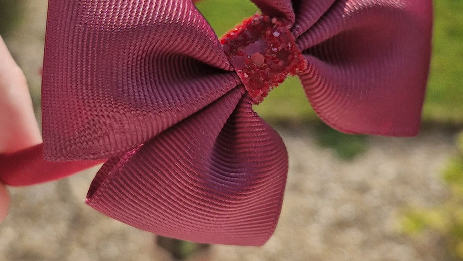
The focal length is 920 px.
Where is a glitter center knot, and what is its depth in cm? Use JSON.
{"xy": [262, 54], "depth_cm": 17.1}
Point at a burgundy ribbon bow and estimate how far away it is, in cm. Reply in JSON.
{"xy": [210, 86], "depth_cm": 17.0}
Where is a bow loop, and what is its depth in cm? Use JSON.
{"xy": [121, 58], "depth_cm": 16.1}
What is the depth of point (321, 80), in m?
0.176
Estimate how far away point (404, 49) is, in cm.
18.6
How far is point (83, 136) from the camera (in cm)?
16.2
